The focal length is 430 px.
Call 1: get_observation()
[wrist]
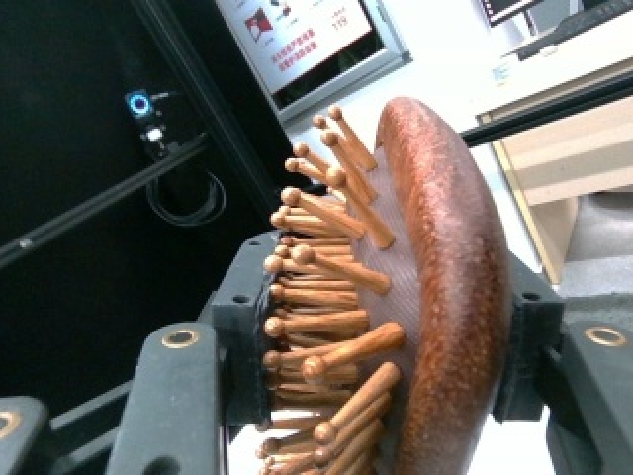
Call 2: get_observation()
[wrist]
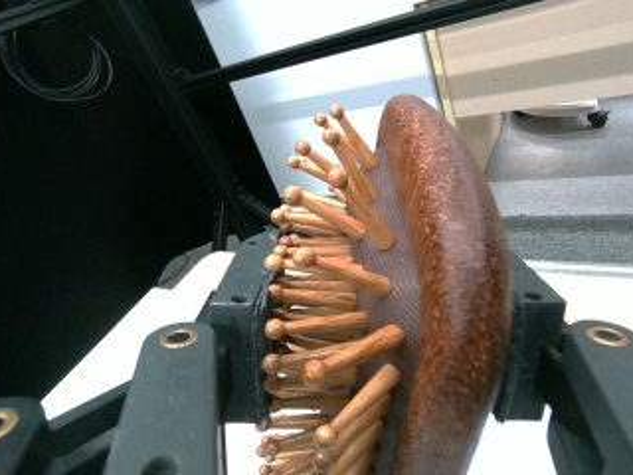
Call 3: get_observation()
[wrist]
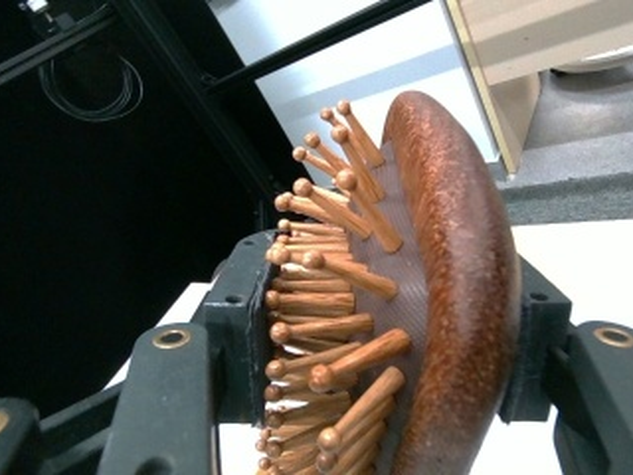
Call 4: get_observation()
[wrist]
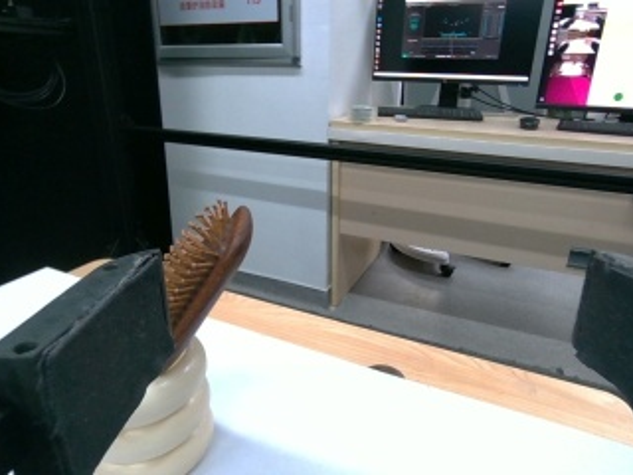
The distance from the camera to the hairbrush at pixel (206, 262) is 27 cm.
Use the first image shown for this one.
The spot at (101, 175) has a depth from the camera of 134 cm.
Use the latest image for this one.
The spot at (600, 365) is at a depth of 8 cm.
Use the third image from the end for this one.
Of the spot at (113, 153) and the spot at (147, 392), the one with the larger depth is the spot at (113, 153).
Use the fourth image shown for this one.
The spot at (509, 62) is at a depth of 151 cm.
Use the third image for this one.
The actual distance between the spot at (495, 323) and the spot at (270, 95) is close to 168 cm.
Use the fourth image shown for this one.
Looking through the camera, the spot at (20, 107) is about 139 cm away.
